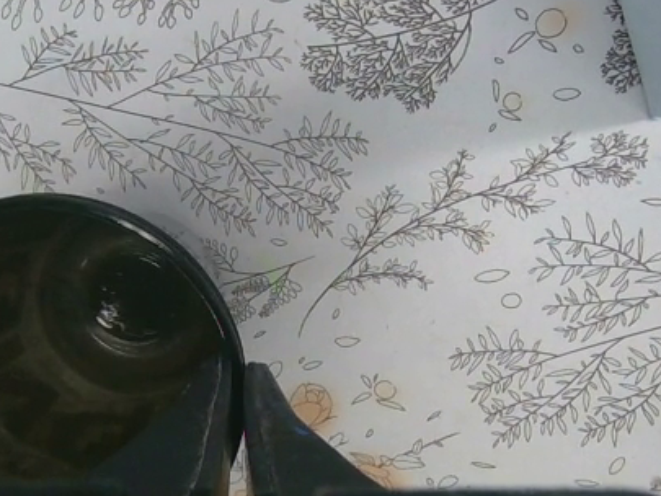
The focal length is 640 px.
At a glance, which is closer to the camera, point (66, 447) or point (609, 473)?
point (66, 447)

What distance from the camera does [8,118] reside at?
23.5 centimetres

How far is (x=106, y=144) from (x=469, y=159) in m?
0.130

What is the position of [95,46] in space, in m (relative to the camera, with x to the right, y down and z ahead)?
(-0.085, -0.073, 0.228)

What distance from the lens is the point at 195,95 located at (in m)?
0.229

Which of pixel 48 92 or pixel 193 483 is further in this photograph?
pixel 48 92

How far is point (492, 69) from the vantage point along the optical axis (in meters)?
0.221

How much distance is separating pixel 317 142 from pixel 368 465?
4.89 inches

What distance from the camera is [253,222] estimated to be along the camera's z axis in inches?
9.25

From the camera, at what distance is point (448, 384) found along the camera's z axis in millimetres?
240

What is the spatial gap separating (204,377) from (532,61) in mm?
157

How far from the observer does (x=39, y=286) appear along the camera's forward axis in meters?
0.189

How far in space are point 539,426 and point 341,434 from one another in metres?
0.072

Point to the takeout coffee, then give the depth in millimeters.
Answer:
(28, 343), 186 millimeters

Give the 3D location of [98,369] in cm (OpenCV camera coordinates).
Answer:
(-7.6, 4.0, 20.2)

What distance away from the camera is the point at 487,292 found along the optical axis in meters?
0.233

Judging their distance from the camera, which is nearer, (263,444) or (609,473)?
(263,444)

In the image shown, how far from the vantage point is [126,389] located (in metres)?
0.199
